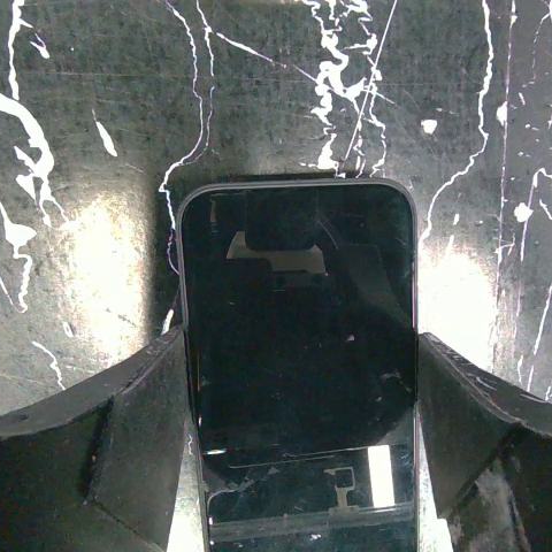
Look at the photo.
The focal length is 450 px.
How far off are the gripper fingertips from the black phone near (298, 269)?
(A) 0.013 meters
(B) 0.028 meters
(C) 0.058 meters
B
